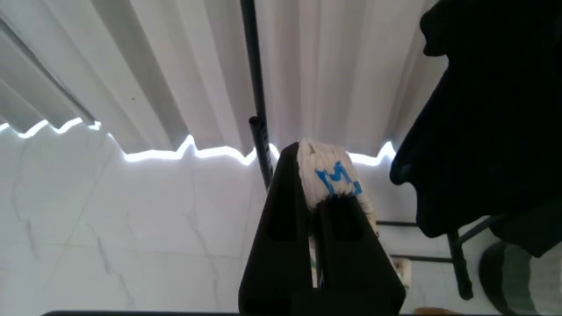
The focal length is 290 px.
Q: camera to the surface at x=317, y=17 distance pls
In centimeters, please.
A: around 88 centimetres
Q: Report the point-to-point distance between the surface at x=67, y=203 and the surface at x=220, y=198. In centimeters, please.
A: around 71 centimetres
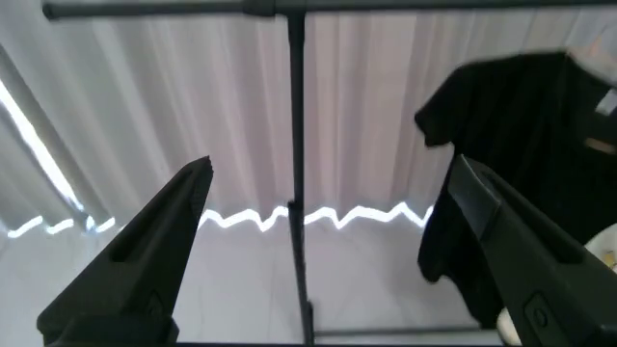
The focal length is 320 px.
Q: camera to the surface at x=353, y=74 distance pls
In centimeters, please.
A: around 108 centimetres
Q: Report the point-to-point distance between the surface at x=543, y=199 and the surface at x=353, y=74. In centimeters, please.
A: around 68 centimetres
